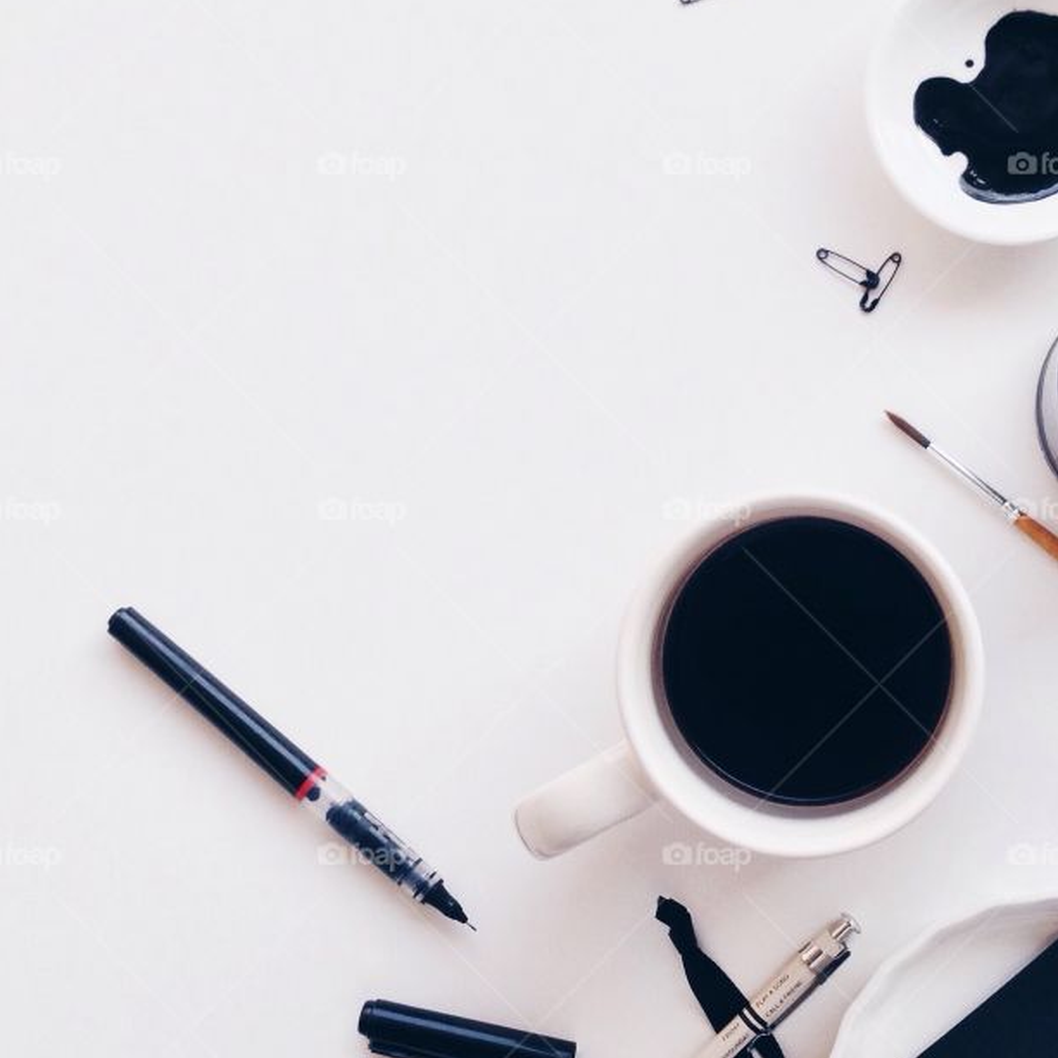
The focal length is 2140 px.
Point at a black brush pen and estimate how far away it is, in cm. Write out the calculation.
Pixel: (285, 763)
Opposite edges: (116, 615), (468, 925)
Span in the image = √((468 − 116)² + (925 − 615)²) = 469 px
True span ≈ 12.3 cm
Depth = focal length × true span / span in the image = 2140 × 12.3 / 469 = 56.1 cm
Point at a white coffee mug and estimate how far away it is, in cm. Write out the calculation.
Pixel: (705, 786)
Opposite edges: (518, 831), (974, 617)
Span in the image = √((974 − 518)² + (831 − 617)²) = 504 px
True span ≈ 11.7 cm
Depth = focal length × true span / span in the image = 2140 × 11.7 / 504 = 49.7 cm
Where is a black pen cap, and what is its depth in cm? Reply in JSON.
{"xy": [466, 1045], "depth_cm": 55.6}
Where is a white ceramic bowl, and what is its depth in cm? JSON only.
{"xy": [960, 35], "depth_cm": 55.5}
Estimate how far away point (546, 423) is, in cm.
56.8
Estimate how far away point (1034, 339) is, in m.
0.563
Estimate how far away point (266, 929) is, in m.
0.570
